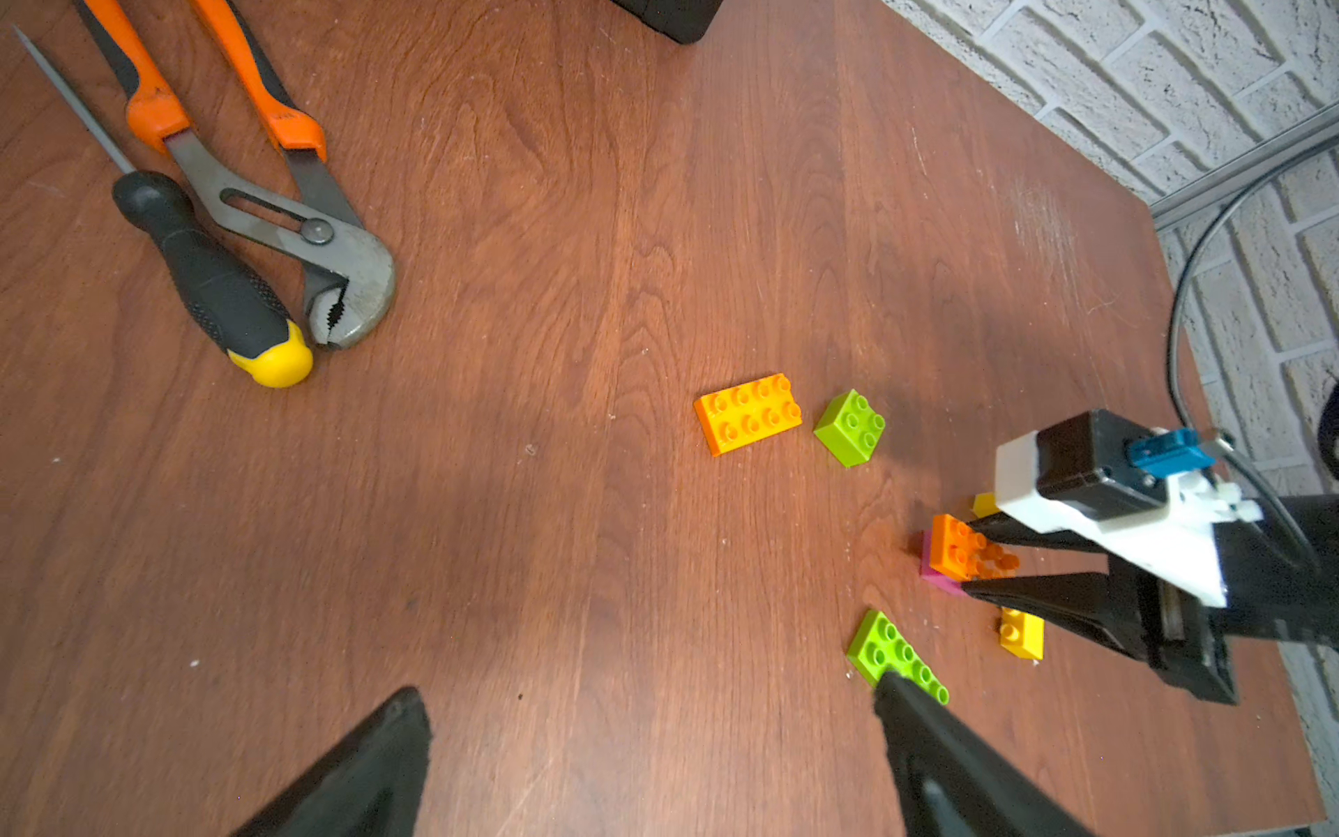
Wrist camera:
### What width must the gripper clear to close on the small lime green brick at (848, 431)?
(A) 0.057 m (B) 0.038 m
B

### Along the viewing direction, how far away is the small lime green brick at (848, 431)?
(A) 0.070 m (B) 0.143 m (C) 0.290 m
C

